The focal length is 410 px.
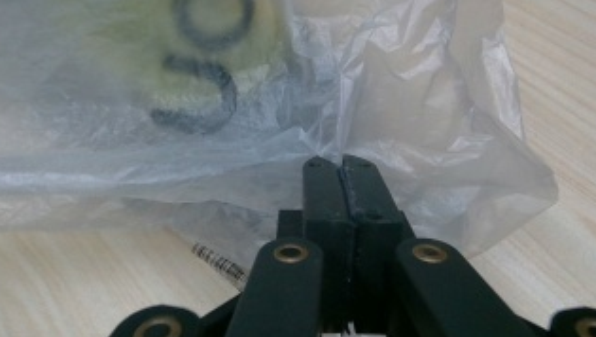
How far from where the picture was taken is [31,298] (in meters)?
0.169

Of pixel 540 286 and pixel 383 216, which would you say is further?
pixel 540 286

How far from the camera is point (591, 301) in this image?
161 mm

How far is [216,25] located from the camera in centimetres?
18.4

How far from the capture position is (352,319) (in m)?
0.083

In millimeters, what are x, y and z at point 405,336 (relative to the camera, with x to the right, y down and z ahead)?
(18, 29, 70)

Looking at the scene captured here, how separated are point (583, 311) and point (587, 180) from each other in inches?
5.94

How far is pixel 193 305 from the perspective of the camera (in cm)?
16.6

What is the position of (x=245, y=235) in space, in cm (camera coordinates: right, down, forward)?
(-2.0, 2.6, 16.0)

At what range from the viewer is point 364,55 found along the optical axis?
6.57 inches

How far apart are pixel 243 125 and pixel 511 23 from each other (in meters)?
0.159

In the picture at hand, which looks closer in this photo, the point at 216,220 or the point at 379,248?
the point at 379,248

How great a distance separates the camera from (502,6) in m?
0.222

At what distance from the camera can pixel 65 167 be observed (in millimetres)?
159

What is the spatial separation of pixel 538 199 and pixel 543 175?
1.3 centimetres

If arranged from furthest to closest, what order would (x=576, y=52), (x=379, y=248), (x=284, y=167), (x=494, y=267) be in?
1. (x=576, y=52)
2. (x=494, y=267)
3. (x=284, y=167)
4. (x=379, y=248)

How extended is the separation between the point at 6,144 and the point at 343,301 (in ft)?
0.529

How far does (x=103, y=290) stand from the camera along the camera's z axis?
16.9 cm

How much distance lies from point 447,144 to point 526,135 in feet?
0.170

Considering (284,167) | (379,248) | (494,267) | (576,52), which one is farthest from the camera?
(576,52)

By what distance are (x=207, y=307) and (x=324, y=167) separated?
0.092m

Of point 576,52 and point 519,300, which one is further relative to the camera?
point 576,52

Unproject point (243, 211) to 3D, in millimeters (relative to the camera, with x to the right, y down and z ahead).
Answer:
(-21, 16, 157)
